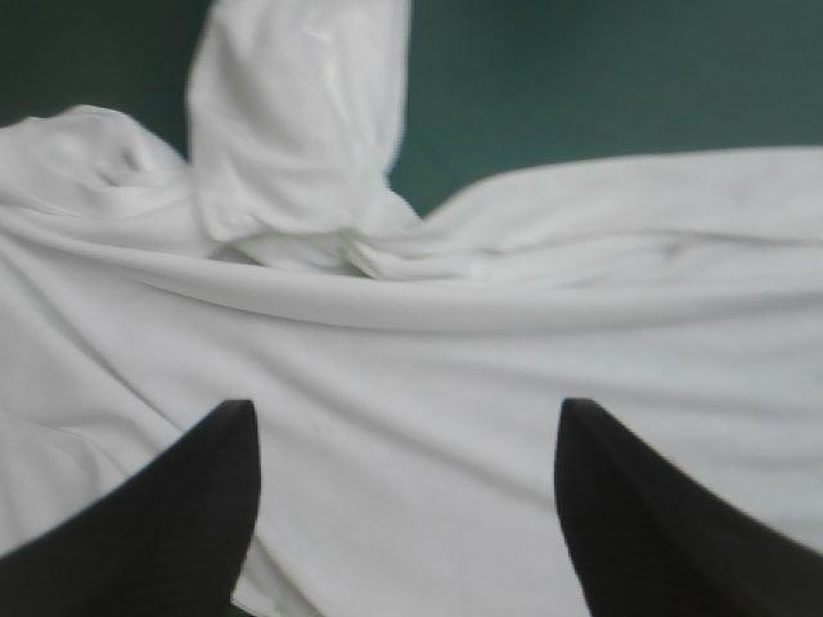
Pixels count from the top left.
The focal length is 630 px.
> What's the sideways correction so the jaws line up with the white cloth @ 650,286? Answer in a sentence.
Measured left/right from the fingertips, the white cloth @ 650,286 sits 13.2 centimetres right.
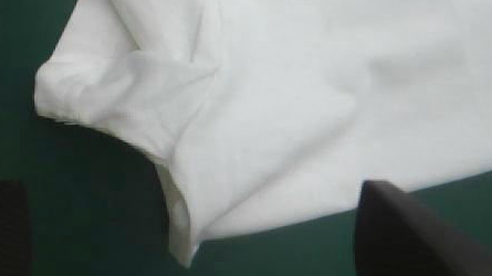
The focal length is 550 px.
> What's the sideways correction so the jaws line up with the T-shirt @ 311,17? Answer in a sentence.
Measured left/right from the fingertips, the T-shirt @ 311,17 sits 5.3 centimetres right.
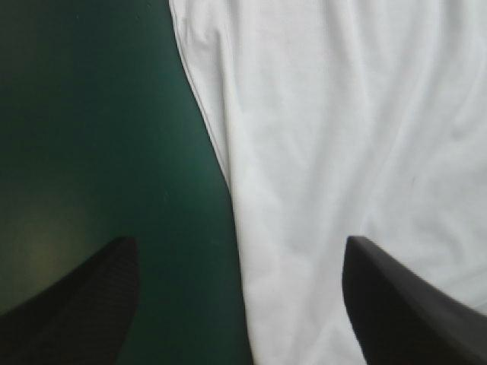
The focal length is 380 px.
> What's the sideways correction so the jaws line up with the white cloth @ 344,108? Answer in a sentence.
Measured left/right from the fingertips, the white cloth @ 344,108 sits 8.1 centimetres right.
